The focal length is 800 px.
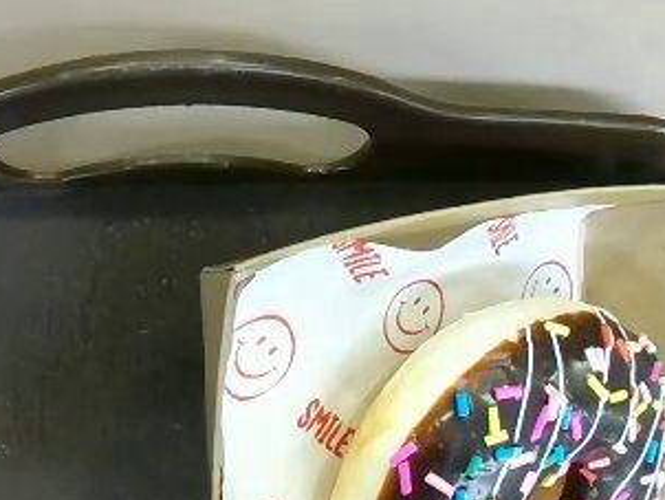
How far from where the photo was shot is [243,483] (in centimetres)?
14.7

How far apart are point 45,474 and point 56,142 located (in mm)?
90

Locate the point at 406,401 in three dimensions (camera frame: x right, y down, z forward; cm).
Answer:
(1.4, 2.9, 15.0)

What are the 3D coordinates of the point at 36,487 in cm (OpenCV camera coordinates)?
(-8.0, 6.4, 19.9)

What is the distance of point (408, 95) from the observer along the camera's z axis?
0.166 m

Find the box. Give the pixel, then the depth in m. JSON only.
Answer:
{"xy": [289, 355], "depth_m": 0.148}

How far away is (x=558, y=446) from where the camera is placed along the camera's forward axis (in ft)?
0.518

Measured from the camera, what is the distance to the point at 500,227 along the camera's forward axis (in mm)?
171

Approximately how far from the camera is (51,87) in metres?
0.142

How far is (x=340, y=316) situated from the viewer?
0.152m

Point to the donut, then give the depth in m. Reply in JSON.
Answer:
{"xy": [507, 476], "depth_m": 0.153}

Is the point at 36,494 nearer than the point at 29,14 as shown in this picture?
No

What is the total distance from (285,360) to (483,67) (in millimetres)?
94

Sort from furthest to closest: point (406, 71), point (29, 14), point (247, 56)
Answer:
point (406, 71) → point (29, 14) → point (247, 56)

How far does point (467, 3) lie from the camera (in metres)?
0.190

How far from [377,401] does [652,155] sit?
0.094m

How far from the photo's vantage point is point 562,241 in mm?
185

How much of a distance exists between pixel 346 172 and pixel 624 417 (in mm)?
86
